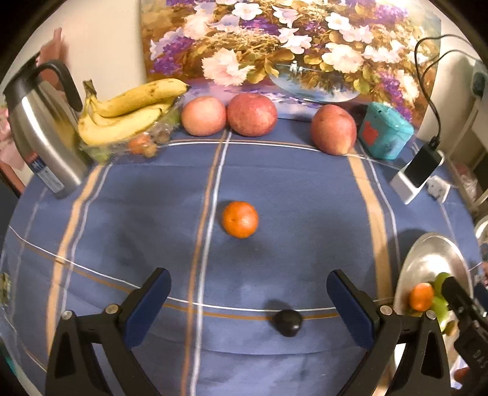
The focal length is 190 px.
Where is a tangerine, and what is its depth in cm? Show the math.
Position in the image: (239, 219)
Edge pixels: (221, 217), (258, 222)
Apparent size = √((258 - 221)² + (222 - 217)²) = 37 px
Actual size ≈ 3.6 cm
Depth = focal length × actual size / apparent size = 190 × 3.6 / 37 = 18.5 cm
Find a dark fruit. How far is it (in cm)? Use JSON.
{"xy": [287, 323], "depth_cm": 13.5}
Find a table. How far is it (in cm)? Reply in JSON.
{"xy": [305, 195], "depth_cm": 21.9}
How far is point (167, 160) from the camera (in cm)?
25.1
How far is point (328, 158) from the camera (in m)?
0.256
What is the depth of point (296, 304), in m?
0.159
